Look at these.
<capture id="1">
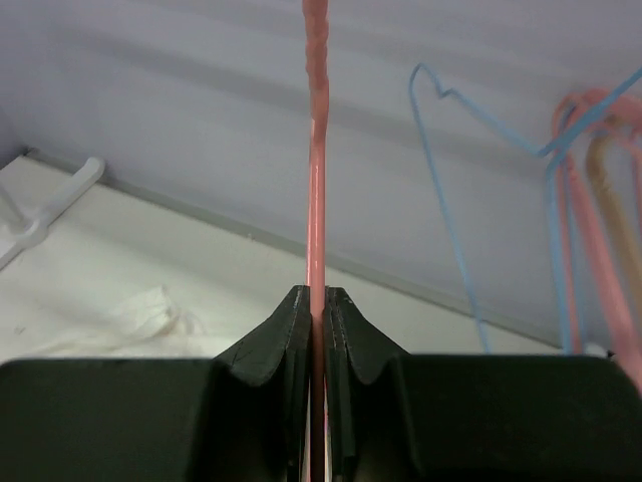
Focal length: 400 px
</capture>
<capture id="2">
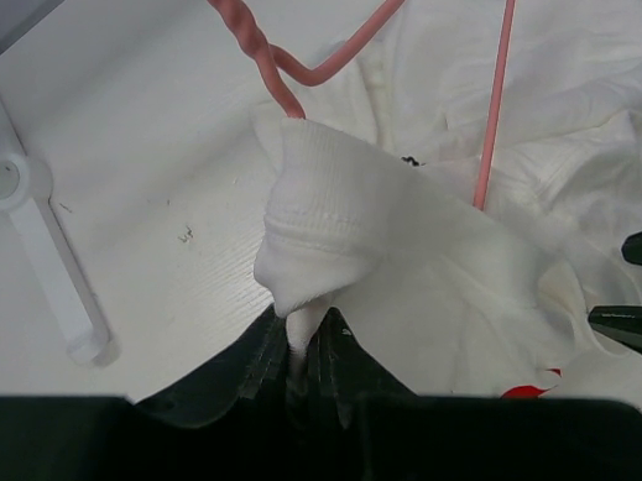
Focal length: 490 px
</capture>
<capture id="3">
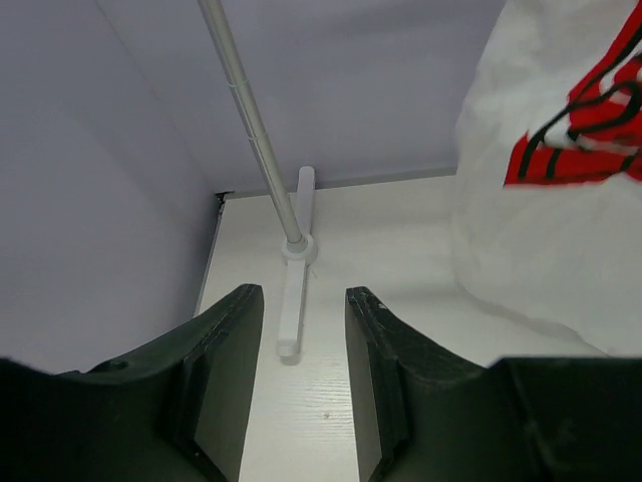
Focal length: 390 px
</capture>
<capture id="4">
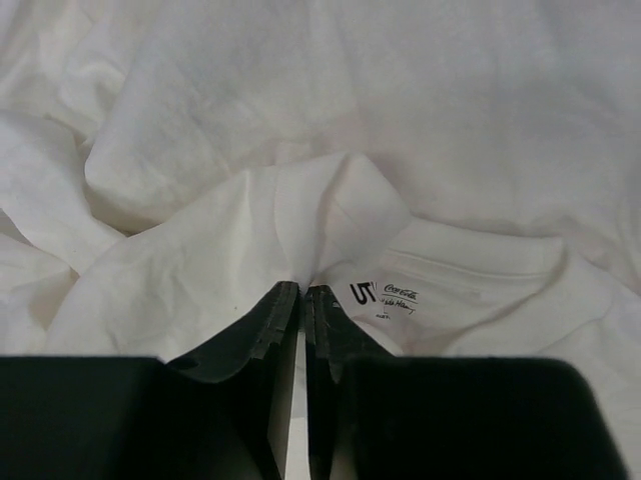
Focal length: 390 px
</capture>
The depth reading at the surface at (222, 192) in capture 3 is 84 centimetres.
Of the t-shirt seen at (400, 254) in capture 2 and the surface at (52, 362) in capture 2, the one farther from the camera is the surface at (52, 362) in capture 2.
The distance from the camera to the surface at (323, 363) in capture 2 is 9 centimetres.
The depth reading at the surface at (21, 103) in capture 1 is 73 centimetres.
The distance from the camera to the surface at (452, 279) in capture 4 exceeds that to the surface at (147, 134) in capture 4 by 4 centimetres.
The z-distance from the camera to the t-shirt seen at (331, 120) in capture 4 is 16 centimetres.
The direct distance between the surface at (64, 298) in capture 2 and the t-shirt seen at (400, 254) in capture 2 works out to 37 centimetres.
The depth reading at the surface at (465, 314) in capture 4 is 19 centimetres.
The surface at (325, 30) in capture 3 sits 56 centimetres from the camera.
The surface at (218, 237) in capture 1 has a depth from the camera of 70 centimetres.
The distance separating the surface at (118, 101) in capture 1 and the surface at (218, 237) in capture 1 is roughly 27 centimetres.
